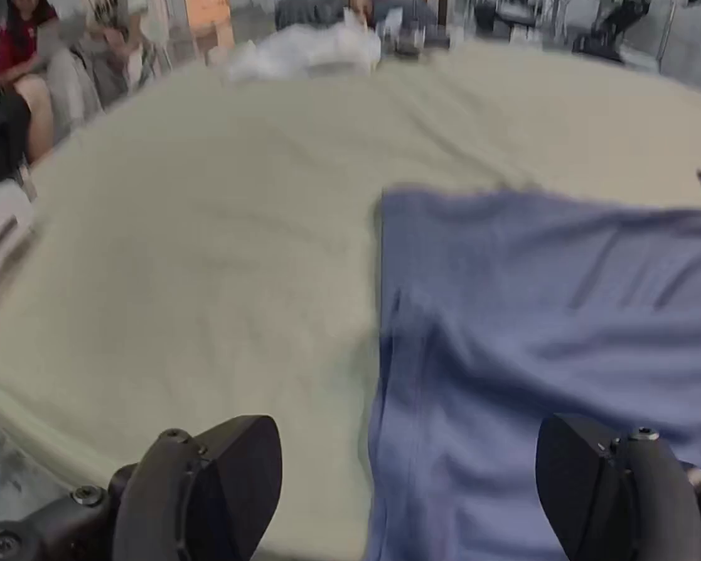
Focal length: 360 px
Q: Camera-wise, point (334, 524) or the blue short-sleeved cotton shirt near (606, 335), which is closer? It may not be in the frame, in which case answer 'none'.
A: Point (334, 524).
Q: Locate the pale green sheet-covered bed and estimate the distance from the camera (cm). It may not be in the frame, in which case answer 'none'.
A: (221, 271), 28.6 centimeters
Q: How far is point (288, 168) from me, looking through this camera, in cm?
A: 38.0 centimeters.
Q: depth from camera for point (347, 70)
Use cm.
A: 62.3 centimeters.
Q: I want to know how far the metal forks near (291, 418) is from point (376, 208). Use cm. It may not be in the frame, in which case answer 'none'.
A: none
